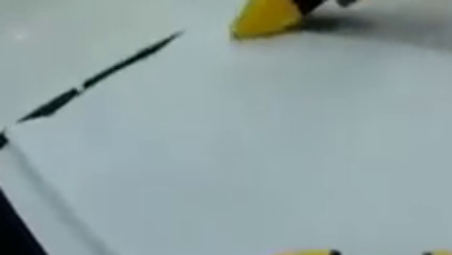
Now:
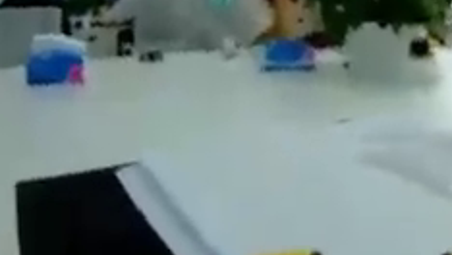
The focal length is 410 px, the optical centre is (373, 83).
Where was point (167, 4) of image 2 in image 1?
out of view
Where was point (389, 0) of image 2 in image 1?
out of view
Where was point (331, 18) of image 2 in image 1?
out of view
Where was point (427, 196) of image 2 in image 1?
out of view
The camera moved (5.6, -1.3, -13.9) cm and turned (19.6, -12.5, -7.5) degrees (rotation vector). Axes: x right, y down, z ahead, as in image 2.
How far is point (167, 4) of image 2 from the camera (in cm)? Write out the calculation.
In image 1: out of view, so can't triangulate
Depth ≈ 235.5 cm
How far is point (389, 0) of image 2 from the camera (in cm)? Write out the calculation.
In image 1: out of view, so can't triangulate
Depth ≈ 83.3 cm
